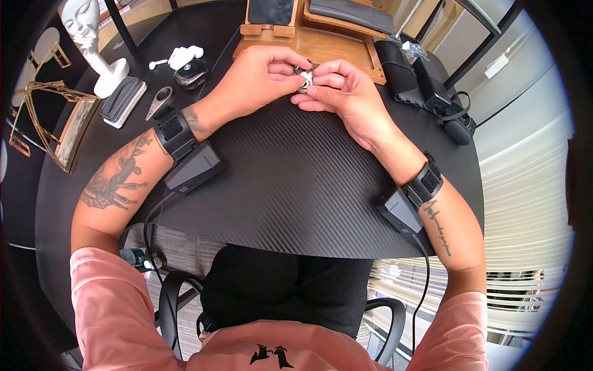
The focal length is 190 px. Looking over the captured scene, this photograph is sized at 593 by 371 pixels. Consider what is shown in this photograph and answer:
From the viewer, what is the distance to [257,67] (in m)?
0.180

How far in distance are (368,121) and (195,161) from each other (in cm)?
19.2

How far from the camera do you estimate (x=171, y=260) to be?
84.0cm

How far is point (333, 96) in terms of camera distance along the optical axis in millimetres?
204

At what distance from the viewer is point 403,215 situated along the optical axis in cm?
19.3

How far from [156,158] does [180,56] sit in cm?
23.0

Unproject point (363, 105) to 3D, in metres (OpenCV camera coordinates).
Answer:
(0.082, -0.086, 0.189)

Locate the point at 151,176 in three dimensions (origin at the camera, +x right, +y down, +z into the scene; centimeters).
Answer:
(-16.4, -0.6, 18.1)

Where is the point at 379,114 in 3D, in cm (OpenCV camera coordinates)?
(10.0, -7.6, 18.9)

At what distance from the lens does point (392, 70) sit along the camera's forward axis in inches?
11.40

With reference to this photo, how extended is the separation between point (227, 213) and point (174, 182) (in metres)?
0.081

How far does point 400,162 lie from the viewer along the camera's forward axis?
19.6cm

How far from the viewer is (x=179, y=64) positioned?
0.821ft

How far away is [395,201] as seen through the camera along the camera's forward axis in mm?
192

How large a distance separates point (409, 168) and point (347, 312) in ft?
1.296

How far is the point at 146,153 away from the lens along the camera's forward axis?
16.5 centimetres
